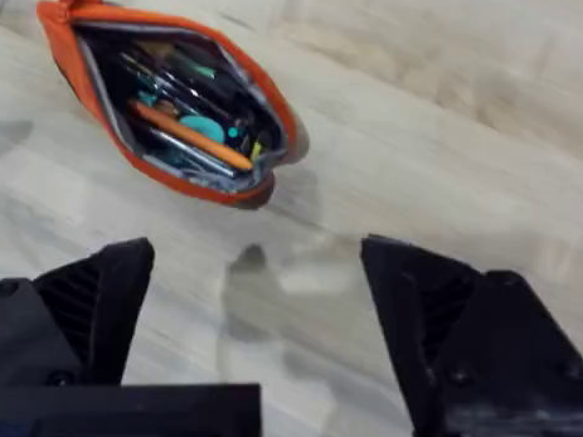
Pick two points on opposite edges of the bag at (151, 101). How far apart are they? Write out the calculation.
Physical size ≈ 9.9 cm
Edge pixels: (114, 144), (215, 30)
Size in pixels = √((215 - 114)² + (144 - 30)²) = 152 px
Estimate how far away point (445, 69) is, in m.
0.375
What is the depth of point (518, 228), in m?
0.361
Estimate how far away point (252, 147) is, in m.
0.372
